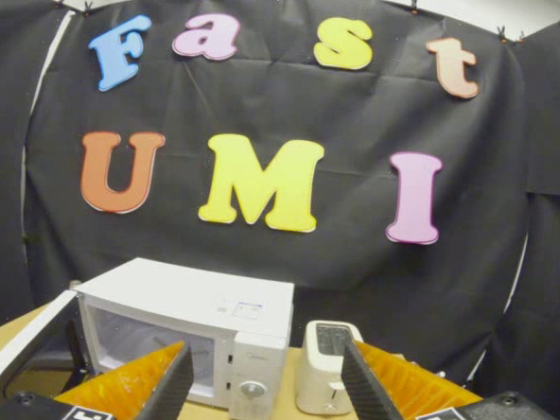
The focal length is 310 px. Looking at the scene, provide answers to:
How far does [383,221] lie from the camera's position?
34.64 inches

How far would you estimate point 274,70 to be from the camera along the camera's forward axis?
35.26 inches

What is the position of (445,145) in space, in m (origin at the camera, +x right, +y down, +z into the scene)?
(0.531, -0.243, 0.844)

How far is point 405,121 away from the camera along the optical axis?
86.4 centimetres

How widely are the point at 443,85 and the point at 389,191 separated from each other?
478mm

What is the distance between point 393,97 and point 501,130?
41.8 cm

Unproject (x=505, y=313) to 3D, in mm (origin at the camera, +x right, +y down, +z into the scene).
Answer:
(811, 390, 778)

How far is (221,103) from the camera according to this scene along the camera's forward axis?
898 mm

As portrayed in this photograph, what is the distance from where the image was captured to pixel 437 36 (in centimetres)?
81.8

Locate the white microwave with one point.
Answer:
[209, 308]

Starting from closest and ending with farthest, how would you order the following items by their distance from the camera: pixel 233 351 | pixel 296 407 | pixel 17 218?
pixel 233 351 → pixel 296 407 → pixel 17 218

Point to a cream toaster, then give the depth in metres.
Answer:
[324, 367], 0.486 metres

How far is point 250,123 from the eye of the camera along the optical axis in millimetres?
911

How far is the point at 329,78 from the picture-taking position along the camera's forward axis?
2.887ft

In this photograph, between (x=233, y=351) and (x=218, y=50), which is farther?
(x=218, y=50)

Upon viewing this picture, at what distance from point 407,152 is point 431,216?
23.5 centimetres

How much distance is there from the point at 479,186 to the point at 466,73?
46.5cm

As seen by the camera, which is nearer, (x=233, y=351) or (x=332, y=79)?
(x=233, y=351)

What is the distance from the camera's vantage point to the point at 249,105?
2.963 feet
